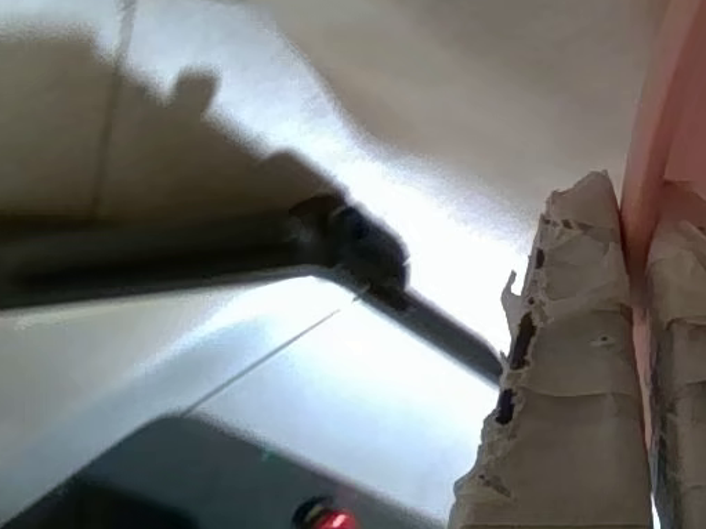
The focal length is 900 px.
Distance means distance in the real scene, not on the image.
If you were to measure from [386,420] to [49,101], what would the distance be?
30.6cm

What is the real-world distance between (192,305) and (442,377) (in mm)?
139

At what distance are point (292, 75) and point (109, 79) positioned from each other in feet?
0.385

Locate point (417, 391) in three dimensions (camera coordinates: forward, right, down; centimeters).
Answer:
(49.2, 3.7, 6.9)

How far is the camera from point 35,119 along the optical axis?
62.4 cm

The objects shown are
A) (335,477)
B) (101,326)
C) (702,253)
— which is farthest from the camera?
(335,477)

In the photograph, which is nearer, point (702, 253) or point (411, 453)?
point (702, 253)

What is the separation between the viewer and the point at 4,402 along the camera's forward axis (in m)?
0.437

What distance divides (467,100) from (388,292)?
292 millimetres

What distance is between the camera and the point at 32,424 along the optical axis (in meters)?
0.441

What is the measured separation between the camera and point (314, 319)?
0.453 meters

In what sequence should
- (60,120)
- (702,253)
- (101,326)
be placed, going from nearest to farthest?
1. (702,253)
2. (101,326)
3. (60,120)

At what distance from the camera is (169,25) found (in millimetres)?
622

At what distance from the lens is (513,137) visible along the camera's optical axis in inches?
7.62

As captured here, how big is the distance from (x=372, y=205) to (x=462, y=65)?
52.9 centimetres

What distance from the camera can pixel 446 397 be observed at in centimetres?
50.0

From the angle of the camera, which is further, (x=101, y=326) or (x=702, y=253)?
(x=101, y=326)

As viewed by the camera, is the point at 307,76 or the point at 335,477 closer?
the point at 335,477

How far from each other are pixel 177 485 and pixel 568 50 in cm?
36.9

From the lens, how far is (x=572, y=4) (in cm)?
15.9

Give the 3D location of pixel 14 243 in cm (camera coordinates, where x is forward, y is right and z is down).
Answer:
(46.8, -15.4, -1.0)

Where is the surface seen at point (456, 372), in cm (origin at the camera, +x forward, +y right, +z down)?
(49.4, 5.8, 5.9)

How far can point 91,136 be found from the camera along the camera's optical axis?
25.15 inches
